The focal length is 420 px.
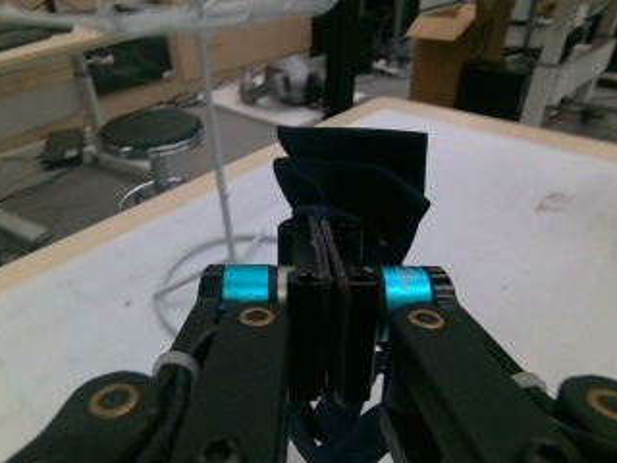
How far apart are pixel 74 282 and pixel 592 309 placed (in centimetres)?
41.2

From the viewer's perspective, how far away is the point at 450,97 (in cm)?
226.2

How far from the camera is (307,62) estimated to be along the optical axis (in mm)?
2519

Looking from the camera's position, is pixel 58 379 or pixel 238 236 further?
pixel 238 236

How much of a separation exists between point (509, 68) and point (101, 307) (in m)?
2.23

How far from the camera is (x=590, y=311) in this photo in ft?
1.07

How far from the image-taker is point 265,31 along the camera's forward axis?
123.74 inches

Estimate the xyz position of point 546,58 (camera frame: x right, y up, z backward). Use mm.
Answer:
(1024, 747, -1883)

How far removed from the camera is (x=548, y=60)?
1884 mm

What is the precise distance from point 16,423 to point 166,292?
132mm

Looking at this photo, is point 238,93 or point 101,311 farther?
point 238,93

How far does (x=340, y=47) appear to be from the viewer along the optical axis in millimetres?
2026

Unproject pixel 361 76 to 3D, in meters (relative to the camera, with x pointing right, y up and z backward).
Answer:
(0.404, 1.205, -3.285)

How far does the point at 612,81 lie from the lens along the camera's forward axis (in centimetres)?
282.8

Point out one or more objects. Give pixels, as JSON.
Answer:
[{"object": "bow tie", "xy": [353, 178]}]

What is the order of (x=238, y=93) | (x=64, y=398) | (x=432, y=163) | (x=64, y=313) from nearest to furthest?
(x=64, y=398), (x=64, y=313), (x=432, y=163), (x=238, y=93)

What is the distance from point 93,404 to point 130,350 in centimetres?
26.2

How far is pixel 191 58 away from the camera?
280.0 centimetres
